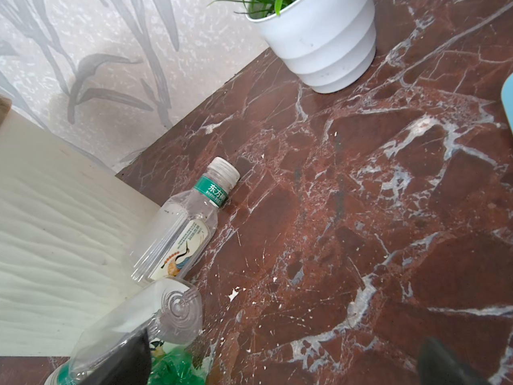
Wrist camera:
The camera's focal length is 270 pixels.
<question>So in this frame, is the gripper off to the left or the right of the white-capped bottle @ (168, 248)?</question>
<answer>right</answer>
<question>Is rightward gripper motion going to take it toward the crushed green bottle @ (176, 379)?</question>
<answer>nope</answer>
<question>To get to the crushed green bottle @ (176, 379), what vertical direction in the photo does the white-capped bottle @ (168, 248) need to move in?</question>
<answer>down</answer>
